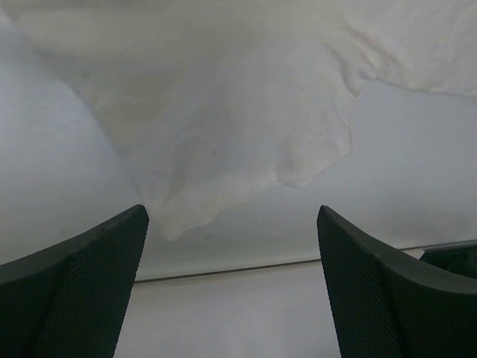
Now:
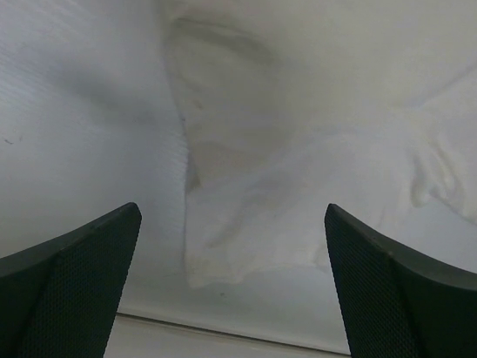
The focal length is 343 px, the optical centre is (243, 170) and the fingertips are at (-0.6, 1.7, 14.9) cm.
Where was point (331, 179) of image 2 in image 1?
[256, 98]
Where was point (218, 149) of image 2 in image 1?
[124, 107]
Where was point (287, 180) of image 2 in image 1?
[212, 114]
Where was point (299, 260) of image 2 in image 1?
[264, 184]
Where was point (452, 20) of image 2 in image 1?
out of view
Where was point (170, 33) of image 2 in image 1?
[9, 14]
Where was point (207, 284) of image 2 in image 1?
[182, 233]
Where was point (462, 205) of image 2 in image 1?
[406, 78]
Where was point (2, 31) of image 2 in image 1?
out of view
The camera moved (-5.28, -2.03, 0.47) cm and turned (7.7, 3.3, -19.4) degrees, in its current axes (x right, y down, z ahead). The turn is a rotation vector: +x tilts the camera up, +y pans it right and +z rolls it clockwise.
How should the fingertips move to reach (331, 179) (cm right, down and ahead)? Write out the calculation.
Same point in image 1: (256, 98)
Lens distortion: small
With the camera's turn undone = (256, 98) rotated by (-7.7, -3.3, 19.4) degrees = (252, 149)
Parallax in x = 252 − 331 = -79 px
Pixels from centre = 252 − 243 = 9 px
Depth = (focal length × move right − pixels from centre × move ahead) / parallax = (343 × (-5.28) − 9 × 0.47) / (-79) = (-1811.04 − 4.23) / (-79) = -1815.27 / (-79) = 23.0 cm
Right of the camera = (x − centre x) × depth / focal length = (331 − 243) × 23.0 / 343 = 5.9 cm
Down from the camera = (y − centre y) × depth / focal length = (179 − 170) × 23.0 / 343 = 0.6 cm
Offset = (right, down, depth) − fingertips = (5.9, 0.6, 23.0) − (-0.6, 1.7, 14.9) = (6.5, -1.1, 8.1) cm
Between the fingers? no
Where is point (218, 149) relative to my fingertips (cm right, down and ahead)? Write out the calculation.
Same point in image 1: (124, 107)
Lens distortion: small
With the camera's turn undone = (124, 107) rotated by (-7.7, -3.3, 19.4) degrees = (125, 113)
Parallax in x = 125 − 218 = -93 px
Pixels from centre = 125 − 243 = -118 px
Depth = (focal length × move right − pixels from centre × move ahead) / parallax = (343 × (-5.28) − (-118) × 0.47) / (-93) = (-1811.04 − (-55.46)) / (-93) = -1755.58 / (-93) = 18.9 cm
Right of the camera = (x − centre x) × depth / focal length = (218 − 243) × 18.9 / 343 = -1.4 cm
Down from the camera = (y − centre y) × depth / focal length = (149 − 170) × 18.9 / 343 = -1.2 cm
Offset = (right, down, depth) − fingertips = (-1.4, -1.2, 18.9) − (-0.6, 1.7, 14.9) = (-0.8, -2.9, 4.0) cm
Between the fingers? no
